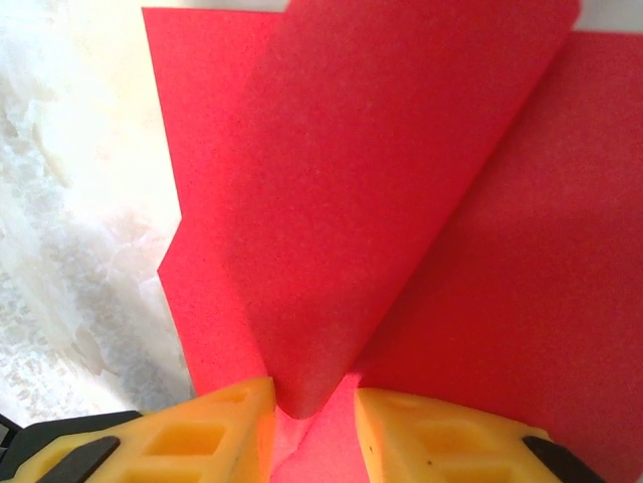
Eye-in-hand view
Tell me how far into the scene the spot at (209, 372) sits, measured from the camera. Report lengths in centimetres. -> 12.1cm
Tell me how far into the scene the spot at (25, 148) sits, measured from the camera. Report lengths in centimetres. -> 13.7cm
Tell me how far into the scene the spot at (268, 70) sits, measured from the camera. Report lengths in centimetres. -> 6.6cm
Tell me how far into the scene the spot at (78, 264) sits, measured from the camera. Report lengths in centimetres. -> 15.2cm
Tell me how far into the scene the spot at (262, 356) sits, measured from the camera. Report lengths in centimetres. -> 9.9cm
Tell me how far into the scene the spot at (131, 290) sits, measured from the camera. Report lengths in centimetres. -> 13.5cm
